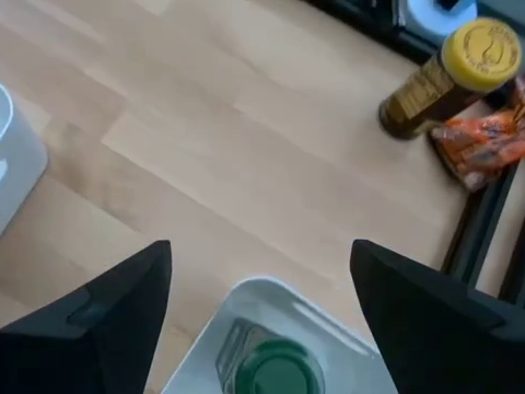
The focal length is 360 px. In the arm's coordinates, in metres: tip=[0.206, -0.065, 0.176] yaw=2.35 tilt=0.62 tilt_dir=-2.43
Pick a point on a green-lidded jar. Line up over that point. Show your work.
Green-lidded jar: at (277, 367)
Going straight down, the gripper lands at: (233, 275)
Offset right in the image ≈ 0.019 m
Offset up in the image ≈ -0.051 m
Image right, in the arm's axes = (cos(yaw), sin(yaw)) = (cos(2.35), sin(2.35)) = (-0.703, 0.711)
Image up, in the arm's axes = (-sin(yaw), cos(yaw)) = (-0.711, -0.703)
Move = offset right × image right + offset up × image up = 0.019 × (-0.703, 0.711) + (-0.051) × (-0.711, -0.703) = (0.023, 0.049) m
New position = tip + move = (0.206, -0.065) + (0.023, 0.049) = (0.229, -0.016) m
Distance to move = √(0.023² + 0.049²) = 0.054 m
Lined up to begin with (within 0.02 m)? 0.054 ≥ 0.02, so no
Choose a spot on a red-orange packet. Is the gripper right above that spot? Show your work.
Red-orange packet: at (503, 125)
Going straight down, the gripper lands at: (233, 275)
Offset right in the image ≈ 0.244 m
Offset up in the image ≈ 0.130 m
Image right, in the arm's axes = (cos(yaw), sin(yaw)) = (cos(2.35), sin(2.35)) = (-0.703, 0.711)
Image up, in the arm's axes = (-sin(yaw), cos(yaw)) = (-0.711, -0.703)
Move = offset right × image right + offset up × image up = 0.244 × (-0.703, 0.711) + 0.130 × (-0.711, -0.703) = (-0.264, 0.082) m
New position = tip + move = (0.206, -0.065) + (-0.264, 0.082) = (-0.058, 0.017) m
Distance to move = √((-0.264)² + 0.082²) = 0.276 m
Lined up (within 0.02 m)? 0.276 ≥ 0.02, so no
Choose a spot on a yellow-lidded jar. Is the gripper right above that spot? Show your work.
Yellow-lidded jar: at (448, 67)
Going straight down, the gripper lands at: (233, 275)
Offset right in the image ≈ 0.149 m
Offset up in the image ≈ 0.140 m
Image right, in the arm's axes = (cos(yaw), sin(yaw)) = (cos(2.35), sin(2.35)) = (-0.703, 0.711)
Image up, in the arm's axes = (-sin(yaw), cos(yaw)) = (-0.711, -0.703)
Move = offset right × image right + offset up × image up = 0.149 × (-0.703, 0.711) + 0.140 × (-0.711, -0.703) = (-0.204, 0.008) m
New position = tip + move = (0.206, -0.065) + (-0.204, 0.008) = (0.002, -0.057) m
Distance to move = √((-0.204)² + 0.008²) = 0.204 m
Lined up (within 0.02 m)? 0.204 ≥ 0.02, so no
